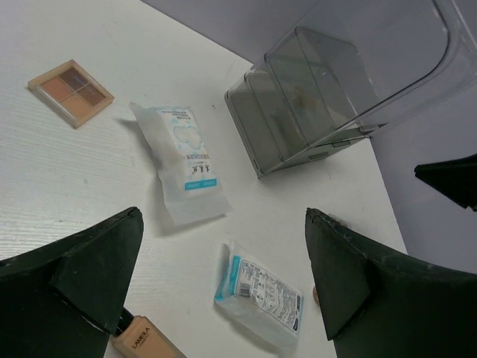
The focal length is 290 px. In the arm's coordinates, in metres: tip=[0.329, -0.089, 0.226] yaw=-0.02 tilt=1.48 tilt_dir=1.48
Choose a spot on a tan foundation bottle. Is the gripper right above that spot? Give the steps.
Tan foundation bottle: pixel (138, 339)
Going straight down, the gripper lands at: (96, 288)
Gap right in the picture ≈ 0.040 m
Gap up in the picture ≈ -0.045 m
Picture right, in the arm's axes = (cos(yaw), sin(yaw)) = (cos(-0.02), sin(-0.02)) = (1.000, -0.020)
Picture up, in the arm's axes = (-sin(yaw), cos(yaw)) = (0.020, 1.000)
Move = gap right × picture right + gap up × picture up = 0.040 × (1.000, -0.020) + (-0.045) × (0.020, 1.000) = (0.039, -0.046) m
Goal = tip + move = (0.329, -0.089) + (0.039, -0.046) = (0.368, -0.135) m
Length of the move = √(0.039² + (-0.046)²) = 0.060 m
Lined up (within 0.02 m)? 0.060 ≥ 0.02, so no
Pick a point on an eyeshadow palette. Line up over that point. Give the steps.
Eyeshadow palette: pixel (67, 87)
Going straight down, the gripper lands at: (96, 288)
Gap right in the picture ≈ -0.093 m
Gap up in the picture ≈ 0.215 m
Picture right, in the arm's axes = (cos(yaw), sin(yaw)) = (cos(-0.02), sin(-0.02)) = (1.000, -0.020)
Picture up, in the arm's axes = (-sin(yaw), cos(yaw)) = (0.020, 1.000)
Move = gap right × picture right + gap up × picture up = -0.093 × (1.000, -0.020) + 0.215 × (0.020, 1.000) = (-0.089, 0.217) m
Goal = tip + move = (0.329, -0.089) + (-0.089, 0.217) = (0.240, 0.128) m
Length of the move = √((-0.089)² + 0.217²) = 0.235 m
Already lined up (within 0.02 m)? 0.235 ≥ 0.02, so no
